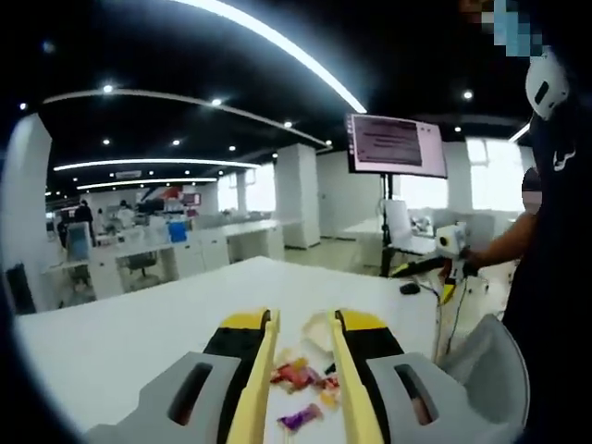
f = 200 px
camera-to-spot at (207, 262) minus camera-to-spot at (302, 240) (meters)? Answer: About -2.25 meters.
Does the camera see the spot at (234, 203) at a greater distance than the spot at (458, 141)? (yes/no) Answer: Yes.
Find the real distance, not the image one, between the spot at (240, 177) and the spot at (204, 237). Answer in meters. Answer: About 4.05 meters.
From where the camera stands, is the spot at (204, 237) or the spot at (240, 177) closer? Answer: The spot at (204, 237).
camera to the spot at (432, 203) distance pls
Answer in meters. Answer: About 3.79 meters.
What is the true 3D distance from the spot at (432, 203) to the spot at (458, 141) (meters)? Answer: About 1.76 meters.
